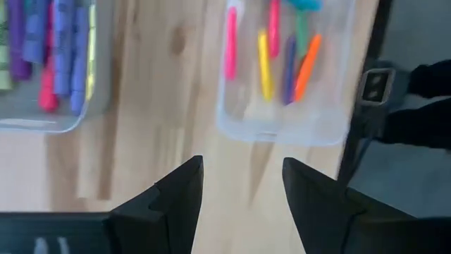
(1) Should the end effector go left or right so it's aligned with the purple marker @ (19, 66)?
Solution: left
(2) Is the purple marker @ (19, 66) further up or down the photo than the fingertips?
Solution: up
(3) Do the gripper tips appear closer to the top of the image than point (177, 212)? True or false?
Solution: true
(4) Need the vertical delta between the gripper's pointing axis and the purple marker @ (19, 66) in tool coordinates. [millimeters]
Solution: up by 35 mm
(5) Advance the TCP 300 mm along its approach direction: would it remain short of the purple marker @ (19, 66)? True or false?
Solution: false
